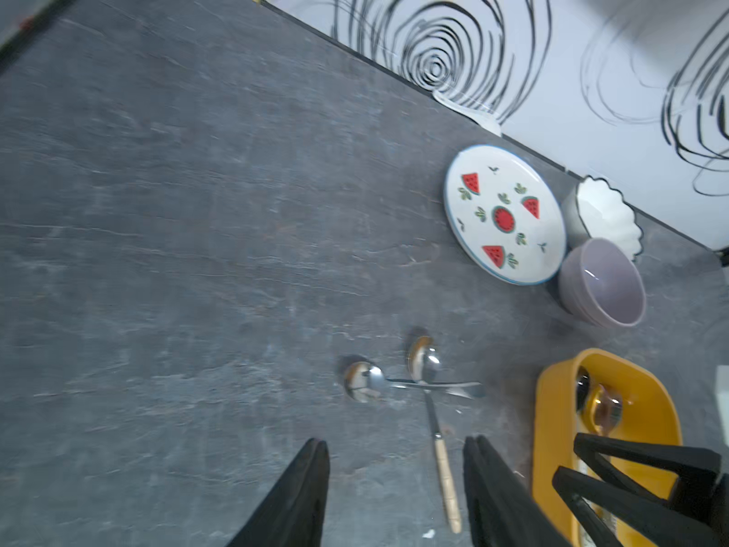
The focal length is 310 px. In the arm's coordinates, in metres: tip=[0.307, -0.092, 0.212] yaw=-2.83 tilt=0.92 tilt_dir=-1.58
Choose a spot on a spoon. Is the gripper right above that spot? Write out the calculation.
Spoon: pixel (366, 384)
Going straight down, the gripper lands at: (306, 423)
Error right in the image ≈ 0.053 m
Error up in the image ≈ 0.032 m
Image right, in the arm's axes = (cos(yaw), sin(yaw)) = (cos(-2.83), sin(-2.83)) = (-0.952, -0.307)
Image up, in the arm's axes = (-sin(yaw), cos(yaw)) = (0.307, -0.952)
Move = error right × image right + error up × image up = 0.053 × (-0.952, -0.307) + 0.032 × (0.307, -0.952) = (-0.041, -0.047) m
Goal = tip + move = (0.307, -0.092) + (-0.041, -0.047) = (0.266, -0.139) m
Length of the move = √((-0.041)² + (-0.047)²) = 0.062 m
Lined up (within 0.02 m)? 0.062 ≥ 0.02, so no
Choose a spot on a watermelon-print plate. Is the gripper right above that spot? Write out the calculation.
Watermelon-print plate: pixel (503, 208)
Going straight down, the gripper lands at: (306, 423)
Error right in the image ≈ 0.249 m
Error up in the image ≈ 0.262 m
Image right, in the arm's axes = (cos(yaw), sin(yaw)) = (cos(-2.83), sin(-2.83)) = (-0.952, -0.307)
Image up, in the arm's axes = (-sin(yaw), cos(yaw)) = (0.307, -0.952)
Move = error right × image right + error up × image up = 0.249 × (-0.952, -0.307) + 0.262 × (0.307, -0.952) = (-0.157, -0.326) m
Goal = tip + move = (0.307, -0.092) + (-0.157, -0.326) = (0.150, -0.418) m
Length of the move = √((-0.157)² + (-0.326)²) = 0.362 m
Lined up (within 0.02 m)? 0.362 ≥ 0.02, so no
